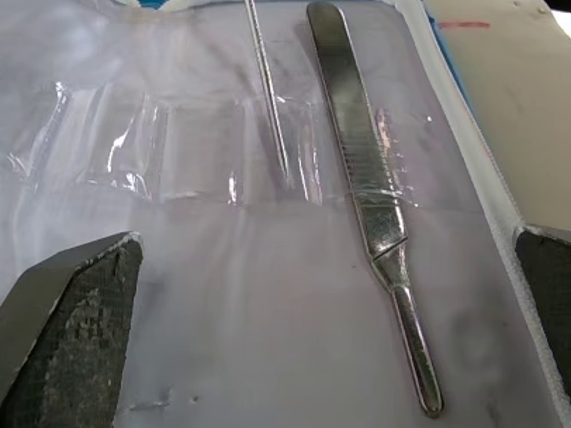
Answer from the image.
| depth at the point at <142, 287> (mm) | 98 |
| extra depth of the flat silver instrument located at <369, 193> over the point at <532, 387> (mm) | 27 |
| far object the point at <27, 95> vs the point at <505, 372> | point at <27, 95> |
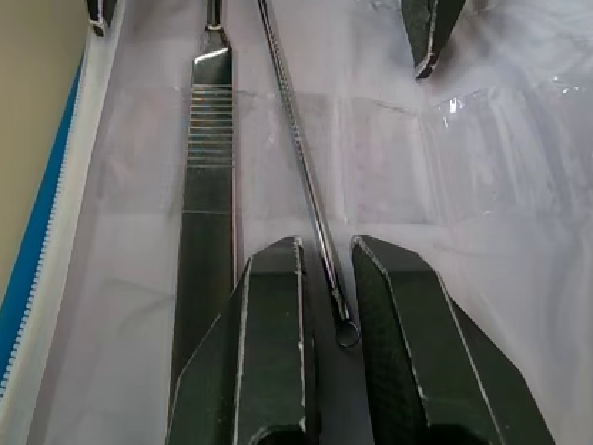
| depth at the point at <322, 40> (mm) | 142 |
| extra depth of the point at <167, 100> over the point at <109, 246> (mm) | 21 |
